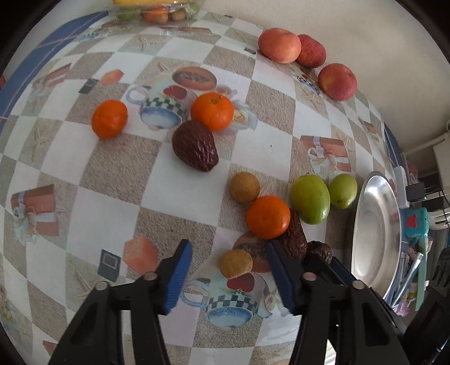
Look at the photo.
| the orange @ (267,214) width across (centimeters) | 3.6 |
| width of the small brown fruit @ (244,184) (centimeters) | 2.5 |
